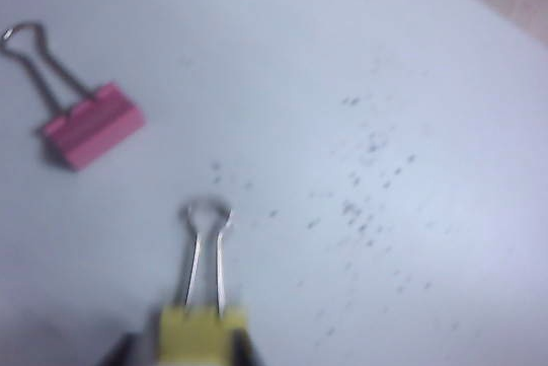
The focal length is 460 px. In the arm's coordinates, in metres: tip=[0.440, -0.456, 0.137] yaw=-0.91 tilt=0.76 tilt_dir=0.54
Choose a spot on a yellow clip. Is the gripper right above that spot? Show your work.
Yellow clip: pixel (202, 333)
Spot straight below the gripper: (183, 325)
Offset right in the picture ≈ 0.006 m
Offset up in the picture ≈ -0.002 m
Picture right, in the arm's axes = (cos(yaw), sin(yaw)) = (cos(-0.91), sin(-0.91)) = (0.614, -0.790)
Picture up, in the arm's axes = (-sin(yaw), cos(yaw)) = (0.790, 0.614)
Move = offset right × picture right + offset up × picture up = 0.006 × (0.614, -0.790) + (-0.002) × (0.790, 0.614) = (0.002, -0.006) m
Goal = tip + move = (0.440, -0.456) + (0.002, -0.006) = (0.442, -0.462) m
Length of the move = √(0.002² + (-0.006)²) = 0.006 m
Lined up (within 0.02 m)? 0.006 < 0.02, so yes
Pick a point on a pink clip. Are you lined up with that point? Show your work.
Pink clip: pixel (89, 125)
Spot straight below the gripper: (183, 325)
Offset right in the picture ≈ -0.030 m
Offset up in the picture ≈ 0.056 m
Picture right, in the arm's axes = (cos(yaw), sin(yaw)) = (cos(-0.91), sin(-0.91)) = (0.614, -0.790)
Picture up, in the arm's axes = (-sin(yaw), cos(yaw)) = (0.790, 0.614)
Move = offset right × picture right + offset up × picture up = -0.030 × (0.614, -0.790) + 0.056 × (0.790, 0.614) = (0.026, 0.058) m
Goal = tip + move = (0.440, -0.456) + (0.026, 0.058) = (0.466, -0.398) m
Length of the move = √(0.026² + 0.058²) = 0.064 m
Lined up (within 0.02 m)? 0.064 ≥ 0.02, so no
